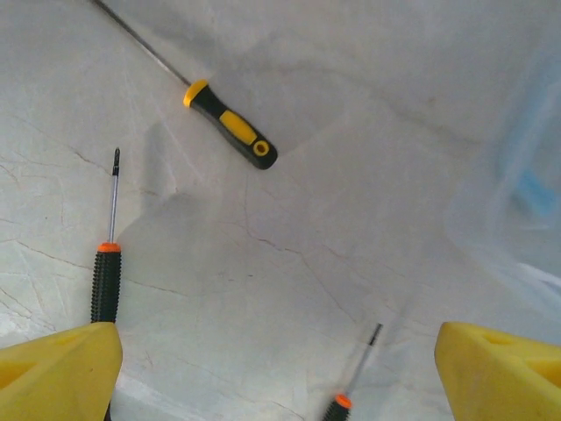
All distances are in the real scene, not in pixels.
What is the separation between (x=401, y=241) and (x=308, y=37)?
145 mm

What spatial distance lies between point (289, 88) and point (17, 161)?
153mm

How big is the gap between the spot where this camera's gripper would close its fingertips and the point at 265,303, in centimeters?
11.4

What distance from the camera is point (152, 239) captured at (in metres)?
0.188

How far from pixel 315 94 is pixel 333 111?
1.6 centimetres

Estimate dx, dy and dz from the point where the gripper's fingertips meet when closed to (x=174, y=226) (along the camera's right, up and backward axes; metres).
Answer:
(-0.057, 0.027, -0.099)

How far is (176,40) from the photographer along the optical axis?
19.3 centimetres

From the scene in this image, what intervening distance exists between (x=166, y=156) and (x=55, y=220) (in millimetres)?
65

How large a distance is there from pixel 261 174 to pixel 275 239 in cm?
4.0

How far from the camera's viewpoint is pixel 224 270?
0.653 feet

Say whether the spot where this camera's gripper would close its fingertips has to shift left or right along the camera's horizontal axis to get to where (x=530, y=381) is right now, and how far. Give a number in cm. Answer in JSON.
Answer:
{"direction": "right", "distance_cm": 4.5}

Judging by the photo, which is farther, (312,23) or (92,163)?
(312,23)

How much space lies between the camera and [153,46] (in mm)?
189

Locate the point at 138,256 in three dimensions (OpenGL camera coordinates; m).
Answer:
(-0.074, -0.024, -0.186)

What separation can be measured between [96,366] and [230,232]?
0.122m

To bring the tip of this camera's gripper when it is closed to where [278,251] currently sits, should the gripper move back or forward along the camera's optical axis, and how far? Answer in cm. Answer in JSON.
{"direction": "forward", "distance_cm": 11.5}

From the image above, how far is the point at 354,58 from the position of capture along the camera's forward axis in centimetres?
22.3

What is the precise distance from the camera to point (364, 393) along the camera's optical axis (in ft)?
0.730

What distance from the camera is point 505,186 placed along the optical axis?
0.833 feet

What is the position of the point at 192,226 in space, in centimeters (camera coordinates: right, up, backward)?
(-4.7, -0.8, -19.4)

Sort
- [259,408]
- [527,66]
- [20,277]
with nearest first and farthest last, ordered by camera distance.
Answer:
1. [20,277]
2. [259,408]
3. [527,66]

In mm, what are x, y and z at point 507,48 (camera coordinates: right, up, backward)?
(176, 124, -258)

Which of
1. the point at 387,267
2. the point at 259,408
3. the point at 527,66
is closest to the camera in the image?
the point at 259,408

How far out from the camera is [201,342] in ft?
0.640

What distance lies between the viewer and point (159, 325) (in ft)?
0.620

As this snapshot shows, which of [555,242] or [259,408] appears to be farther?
[555,242]

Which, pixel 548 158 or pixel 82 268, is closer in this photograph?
pixel 82 268
